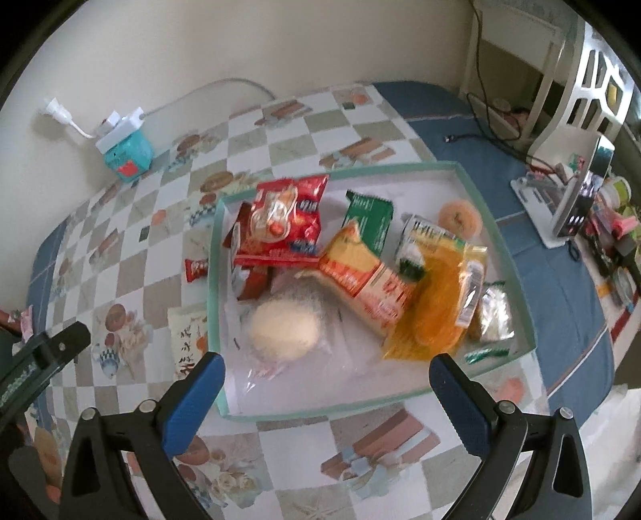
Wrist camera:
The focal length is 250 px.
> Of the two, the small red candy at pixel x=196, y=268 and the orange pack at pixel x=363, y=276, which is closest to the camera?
Going with the orange pack.
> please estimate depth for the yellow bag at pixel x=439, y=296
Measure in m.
Its depth is about 0.164 m.
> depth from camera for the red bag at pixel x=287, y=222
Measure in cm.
18.0 cm.
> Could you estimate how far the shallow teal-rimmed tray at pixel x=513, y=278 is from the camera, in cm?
Roughly 19.3 cm from the viewpoint.
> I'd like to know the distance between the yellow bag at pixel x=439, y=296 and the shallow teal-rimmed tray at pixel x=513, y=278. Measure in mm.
Approximately 110 mm.
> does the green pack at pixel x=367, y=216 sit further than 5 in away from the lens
Yep.
